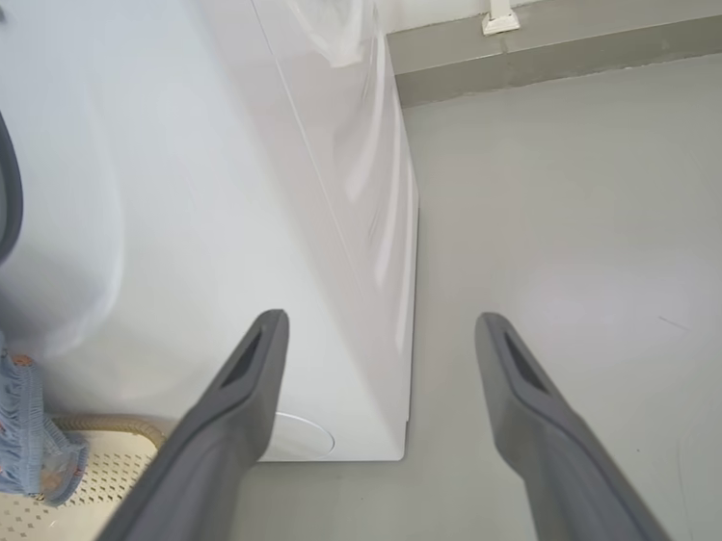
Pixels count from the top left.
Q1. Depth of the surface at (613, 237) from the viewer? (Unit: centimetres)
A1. 55.4 cm

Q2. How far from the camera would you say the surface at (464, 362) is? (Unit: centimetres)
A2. 48.9 cm

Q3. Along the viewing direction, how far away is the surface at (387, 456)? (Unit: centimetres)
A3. 41.0 cm

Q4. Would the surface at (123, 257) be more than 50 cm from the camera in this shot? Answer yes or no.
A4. no

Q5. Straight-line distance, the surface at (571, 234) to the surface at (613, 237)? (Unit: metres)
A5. 0.047 m

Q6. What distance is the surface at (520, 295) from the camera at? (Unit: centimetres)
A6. 53.0 cm

